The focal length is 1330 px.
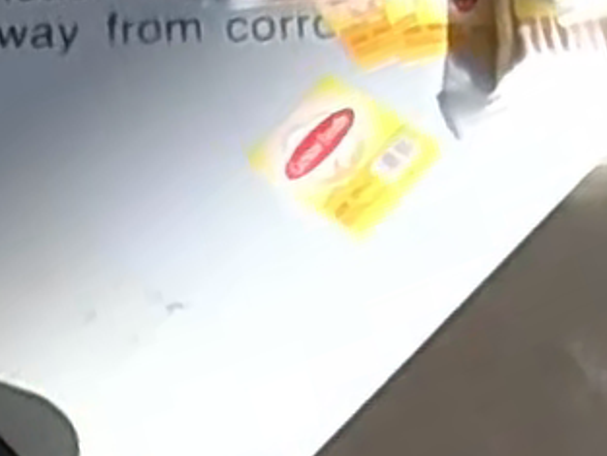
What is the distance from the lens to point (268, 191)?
1.243 ft

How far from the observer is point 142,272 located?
0.37m

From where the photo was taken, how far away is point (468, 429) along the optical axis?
0.35 metres

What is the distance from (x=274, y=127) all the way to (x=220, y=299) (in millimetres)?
56

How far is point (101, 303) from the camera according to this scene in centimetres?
36.3

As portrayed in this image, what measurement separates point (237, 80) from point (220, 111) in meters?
0.01

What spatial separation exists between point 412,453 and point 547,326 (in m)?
0.05

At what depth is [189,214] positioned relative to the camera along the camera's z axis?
0.38 metres

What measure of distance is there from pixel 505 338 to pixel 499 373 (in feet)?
0.03

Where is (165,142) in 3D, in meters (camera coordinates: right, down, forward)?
(-0.040, -0.025, 0.387)

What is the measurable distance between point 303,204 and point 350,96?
0.04m

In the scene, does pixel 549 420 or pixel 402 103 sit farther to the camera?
pixel 402 103

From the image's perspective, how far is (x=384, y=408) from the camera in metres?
0.35

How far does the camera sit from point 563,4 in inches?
14.73

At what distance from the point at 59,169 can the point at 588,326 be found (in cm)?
15.4

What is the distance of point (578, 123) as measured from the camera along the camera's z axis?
14.97 inches

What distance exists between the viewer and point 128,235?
14.66 inches

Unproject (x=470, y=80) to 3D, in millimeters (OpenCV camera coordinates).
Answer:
(48, -43, 394)

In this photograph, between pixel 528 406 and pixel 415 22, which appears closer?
pixel 528 406

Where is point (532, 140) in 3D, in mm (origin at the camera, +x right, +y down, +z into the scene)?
(64, -25, 381)
